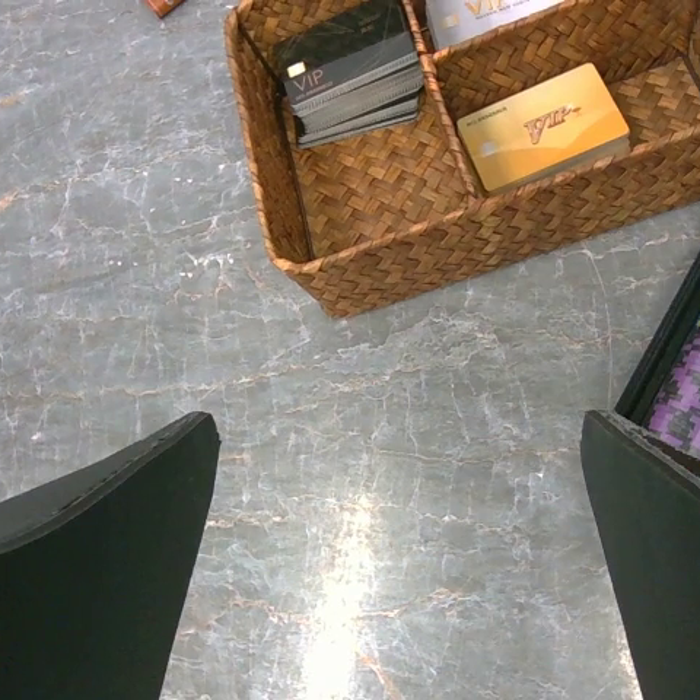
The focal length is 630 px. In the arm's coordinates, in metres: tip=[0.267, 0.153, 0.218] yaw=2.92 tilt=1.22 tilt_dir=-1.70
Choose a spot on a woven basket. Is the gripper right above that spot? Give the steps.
Woven basket: at (413, 200)
Going straight down, the gripper lands at: (499, 500)
Error right in the picture ~ -0.044 m
Error up in the picture ~ 0.187 m
Picture right, in the arm's axes = (cos(yaw), sin(yaw)) = (cos(2.92), sin(2.92)) = (-0.976, 0.220)
Picture up, in the arm's axes = (-sin(yaw), cos(yaw)) = (-0.220, -0.976)
Move = error right * picture right + error up * picture up = -0.044 * (-0.976, 0.220) + 0.187 * (-0.220, -0.976) = (0.002, -0.192) m
Target = tip + move = (0.267, 0.153) + (0.002, -0.192) = (0.269, -0.039) m
Length of the move = sqrt(0.002**2 + (-0.192)**2) = 0.192 m
Lined up (within 0.02 m)? 0.192 >= 0.02, so no
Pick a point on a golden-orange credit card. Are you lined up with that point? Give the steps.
Golden-orange credit card: at (533, 131)
Going straight down, the gripper lands at: (499, 500)
Error right in the picture ~ 0.033 m
Error up in the picture ~ 0.203 m
Picture right, in the arm's axes = (cos(yaw), sin(yaw)) = (cos(2.92), sin(2.92)) = (-0.976, 0.220)
Picture up, in the arm's axes = (-sin(yaw), cos(yaw)) = (-0.220, -0.976)
Move = error right * picture right + error up * picture up = 0.033 * (-0.976, 0.220) + 0.203 * (-0.220, -0.976) = (-0.077, -0.191) m
Target = tip + move = (0.267, 0.153) + (-0.077, -0.191) = (0.190, -0.038) m
Length of the move = sqrt((-0.077)**2 + (-0.191)**2) = 0.206 m
Lined up (within 0.02 m)? 0.206 >= 0.02, so no
